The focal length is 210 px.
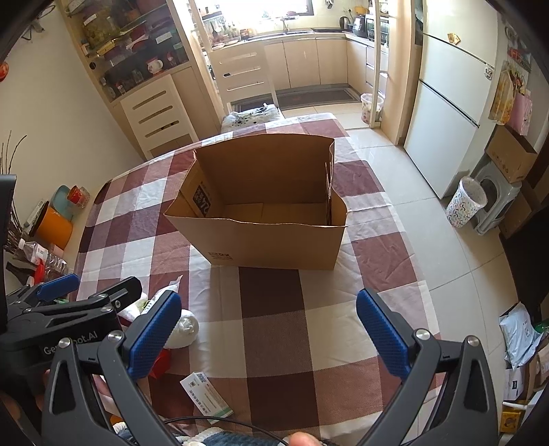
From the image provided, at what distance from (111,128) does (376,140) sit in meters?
2.02

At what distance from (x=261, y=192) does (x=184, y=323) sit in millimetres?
277

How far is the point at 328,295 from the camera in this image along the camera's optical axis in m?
0.32

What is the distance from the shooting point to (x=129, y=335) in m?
0.07

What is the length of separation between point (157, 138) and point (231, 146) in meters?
1.06

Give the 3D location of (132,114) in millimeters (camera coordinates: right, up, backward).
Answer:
(-809, 681, -915)

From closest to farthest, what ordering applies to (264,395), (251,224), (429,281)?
(251,224) < (264,395) < (429,281)

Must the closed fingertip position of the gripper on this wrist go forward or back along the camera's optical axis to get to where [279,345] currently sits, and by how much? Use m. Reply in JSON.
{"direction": "forward", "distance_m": 0.166}

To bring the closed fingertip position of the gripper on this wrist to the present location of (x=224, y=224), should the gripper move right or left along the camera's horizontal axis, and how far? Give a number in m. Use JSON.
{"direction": "left", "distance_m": 0.053}

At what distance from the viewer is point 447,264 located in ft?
2.98

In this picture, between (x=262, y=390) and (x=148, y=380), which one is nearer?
(x=262, y=390)

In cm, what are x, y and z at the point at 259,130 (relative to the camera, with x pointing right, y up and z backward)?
(-3.1, 30.0, -59.1)

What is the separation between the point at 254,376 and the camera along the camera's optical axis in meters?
0.27

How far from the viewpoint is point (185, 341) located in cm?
28.8

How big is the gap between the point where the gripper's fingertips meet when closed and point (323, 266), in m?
0.22

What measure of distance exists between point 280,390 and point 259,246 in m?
0.23

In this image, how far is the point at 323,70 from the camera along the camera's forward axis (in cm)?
193.9

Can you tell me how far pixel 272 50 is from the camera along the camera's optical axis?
1.70m

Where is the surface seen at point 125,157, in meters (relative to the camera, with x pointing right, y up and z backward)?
(-0.978, 0.483, -1.127)

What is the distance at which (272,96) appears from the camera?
1.21 m

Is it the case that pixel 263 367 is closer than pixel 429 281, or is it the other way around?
pixel 263 367

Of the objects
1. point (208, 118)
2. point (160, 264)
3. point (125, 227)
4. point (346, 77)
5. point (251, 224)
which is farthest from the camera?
point (346, 77)

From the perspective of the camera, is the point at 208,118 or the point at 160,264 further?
the point at 208,118

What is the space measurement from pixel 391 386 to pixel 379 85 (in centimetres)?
200.9

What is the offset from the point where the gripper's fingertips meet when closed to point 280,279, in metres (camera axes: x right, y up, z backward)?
(0.018, -0.049, -0.222)

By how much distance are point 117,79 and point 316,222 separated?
143.5 centimetres

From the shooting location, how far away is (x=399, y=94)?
3.638 ft
